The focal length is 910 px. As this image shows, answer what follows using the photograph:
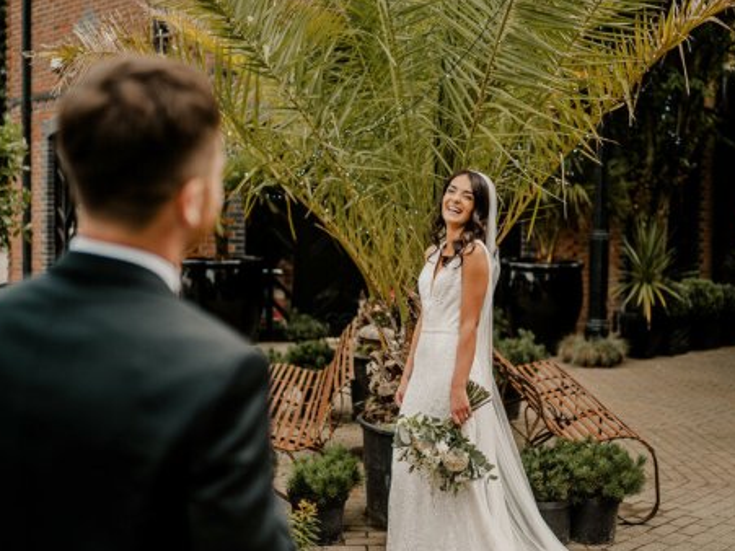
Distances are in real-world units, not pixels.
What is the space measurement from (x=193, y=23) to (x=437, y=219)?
218 centimetres

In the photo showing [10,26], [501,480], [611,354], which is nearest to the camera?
[501,480]

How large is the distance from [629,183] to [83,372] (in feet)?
41.6

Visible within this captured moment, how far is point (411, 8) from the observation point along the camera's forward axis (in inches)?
186

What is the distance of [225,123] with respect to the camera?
17.4 ft

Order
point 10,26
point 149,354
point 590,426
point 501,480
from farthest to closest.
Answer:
point 10,26 → point 590,426 → point 501,480 → point 149,354

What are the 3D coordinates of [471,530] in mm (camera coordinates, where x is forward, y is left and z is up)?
(4219, -485, -1185)

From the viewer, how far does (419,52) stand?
17.3ft

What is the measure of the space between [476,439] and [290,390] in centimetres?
252

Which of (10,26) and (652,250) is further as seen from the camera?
(10,26)

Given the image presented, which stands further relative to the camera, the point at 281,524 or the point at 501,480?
the point at 501,480

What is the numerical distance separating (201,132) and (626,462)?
4.26 metres

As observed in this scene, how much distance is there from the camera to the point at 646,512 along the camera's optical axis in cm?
566

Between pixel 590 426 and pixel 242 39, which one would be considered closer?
pixel 242 39

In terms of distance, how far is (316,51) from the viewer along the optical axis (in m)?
5.61

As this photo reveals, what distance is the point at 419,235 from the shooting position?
531 centimetres

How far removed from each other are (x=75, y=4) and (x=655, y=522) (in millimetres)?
12474

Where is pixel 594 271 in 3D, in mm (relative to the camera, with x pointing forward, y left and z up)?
(11646, -2898, 52)

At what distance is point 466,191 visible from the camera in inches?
172

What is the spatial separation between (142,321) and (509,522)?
3.47 meters

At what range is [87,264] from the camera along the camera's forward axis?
1.36 m

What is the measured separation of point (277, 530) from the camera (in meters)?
1.33

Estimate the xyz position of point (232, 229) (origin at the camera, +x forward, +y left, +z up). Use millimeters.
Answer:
(12497, 1840, 631)
